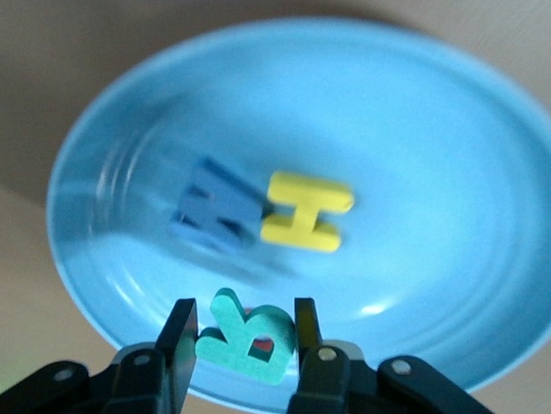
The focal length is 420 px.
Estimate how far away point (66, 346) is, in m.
0.242
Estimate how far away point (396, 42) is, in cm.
10.8
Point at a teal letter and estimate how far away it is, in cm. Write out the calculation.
Pixel: (247, 335)
Endpoints: (237, 371), (262, 306)
Apparent size = √((262 - 237)² + (371 - 306)²) = 70 px
True size ≈ 2.3 cm
Distance from the camera = focal length · true size / apparent size = 420 · 2.3 / 70 = 13.8 cm
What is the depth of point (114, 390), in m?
0.101
